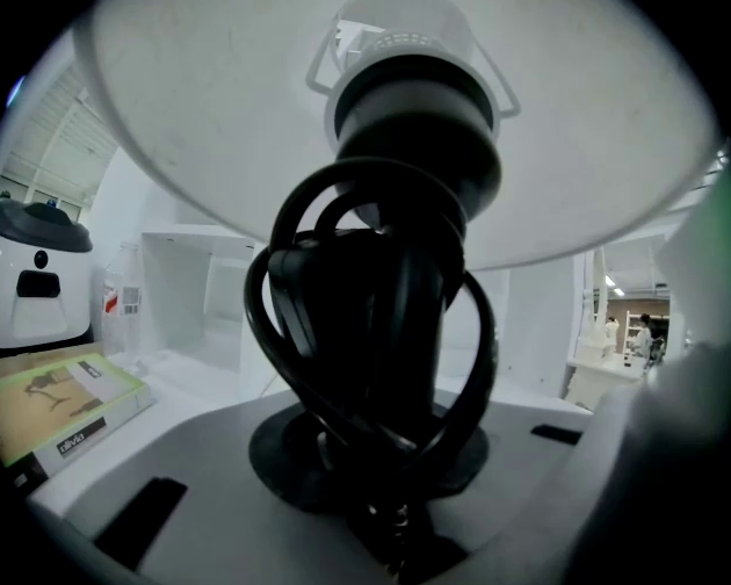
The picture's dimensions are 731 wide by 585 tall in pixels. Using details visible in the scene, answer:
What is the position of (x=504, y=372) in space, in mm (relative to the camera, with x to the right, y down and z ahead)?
(489, 280, 492)

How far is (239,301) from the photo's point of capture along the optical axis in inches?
16.26

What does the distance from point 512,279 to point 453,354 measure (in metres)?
0.36

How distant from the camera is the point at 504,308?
0.54 metres

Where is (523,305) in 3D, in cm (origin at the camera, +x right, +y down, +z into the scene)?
(53.4, 4.5, 47.2)

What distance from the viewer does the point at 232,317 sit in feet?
1.33

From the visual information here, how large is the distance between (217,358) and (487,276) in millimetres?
810

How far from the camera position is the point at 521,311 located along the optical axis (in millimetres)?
479

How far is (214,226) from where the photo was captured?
19.9 centimetres

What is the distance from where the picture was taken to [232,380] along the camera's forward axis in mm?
247

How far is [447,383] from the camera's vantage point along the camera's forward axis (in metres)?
0.41

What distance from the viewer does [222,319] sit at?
1.304ft

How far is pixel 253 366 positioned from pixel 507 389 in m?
0.61

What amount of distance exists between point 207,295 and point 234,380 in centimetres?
28.6

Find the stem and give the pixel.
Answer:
(376, 332)
